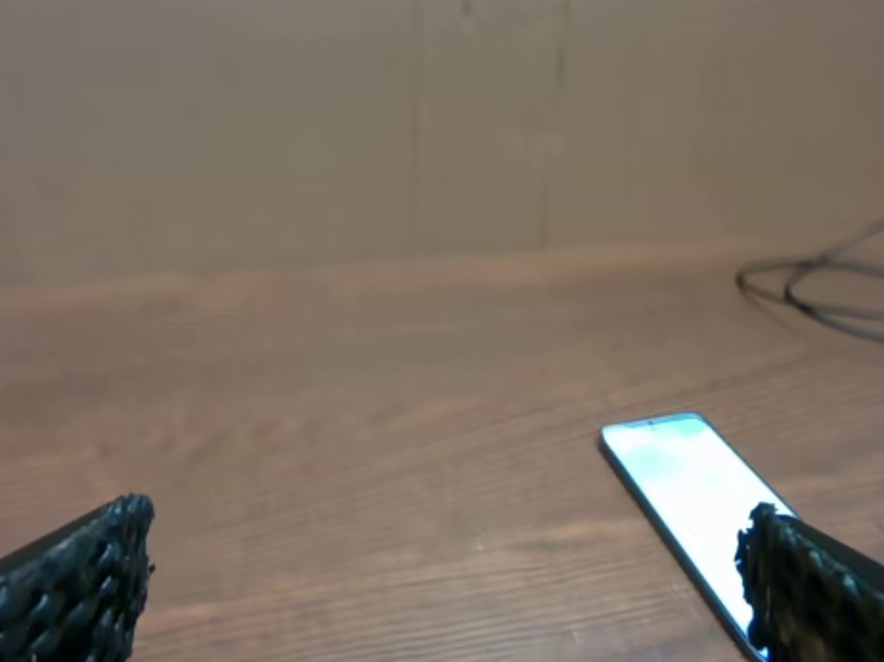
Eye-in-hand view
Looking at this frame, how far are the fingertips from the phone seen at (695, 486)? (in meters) ~0.29 m
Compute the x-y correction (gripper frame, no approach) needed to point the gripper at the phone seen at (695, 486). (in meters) 0.13 m to the right, 0.17 m down
